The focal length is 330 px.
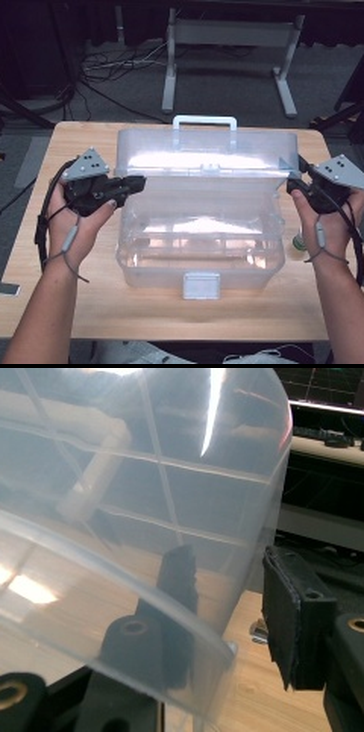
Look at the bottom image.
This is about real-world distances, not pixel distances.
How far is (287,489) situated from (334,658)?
188.5cm

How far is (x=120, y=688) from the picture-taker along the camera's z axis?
5.5cm

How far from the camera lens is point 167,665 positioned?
5.9 cm

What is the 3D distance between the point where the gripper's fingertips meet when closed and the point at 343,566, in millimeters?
2031

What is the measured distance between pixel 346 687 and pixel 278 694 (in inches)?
12.35

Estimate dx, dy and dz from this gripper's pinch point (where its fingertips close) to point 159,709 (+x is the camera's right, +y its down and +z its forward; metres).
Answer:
(-0.019, 0.018, -0.060)

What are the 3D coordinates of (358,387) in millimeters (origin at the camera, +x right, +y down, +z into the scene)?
(786, -726, 1409)

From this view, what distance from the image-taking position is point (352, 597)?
163.2 centimetres

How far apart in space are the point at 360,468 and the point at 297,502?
2.730 feet

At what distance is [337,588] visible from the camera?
1.694m

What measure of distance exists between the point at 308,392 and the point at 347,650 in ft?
5.642

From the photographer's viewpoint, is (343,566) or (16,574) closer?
(16,574)

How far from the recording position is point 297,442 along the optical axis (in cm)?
116.7

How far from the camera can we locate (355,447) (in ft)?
4.092

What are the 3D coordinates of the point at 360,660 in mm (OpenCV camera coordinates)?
(31, 19, 55)

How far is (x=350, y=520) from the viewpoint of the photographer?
5.127 feet

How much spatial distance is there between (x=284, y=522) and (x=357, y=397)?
0.657 m

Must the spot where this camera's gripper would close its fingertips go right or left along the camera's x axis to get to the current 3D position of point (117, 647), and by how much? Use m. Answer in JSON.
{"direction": "left", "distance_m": 0.027}

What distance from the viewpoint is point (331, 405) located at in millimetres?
1450

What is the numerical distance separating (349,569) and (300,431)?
0.937 metres

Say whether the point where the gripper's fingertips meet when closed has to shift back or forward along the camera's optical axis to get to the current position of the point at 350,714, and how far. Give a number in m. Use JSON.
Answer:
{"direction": "back", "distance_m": 0.051}

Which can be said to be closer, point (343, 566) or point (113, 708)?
point (113, 708)

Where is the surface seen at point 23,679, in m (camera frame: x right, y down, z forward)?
(-0.027, 0.022, 0.059)

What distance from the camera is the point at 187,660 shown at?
0.063 m

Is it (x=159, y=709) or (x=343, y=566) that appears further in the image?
(x=343, y=566)
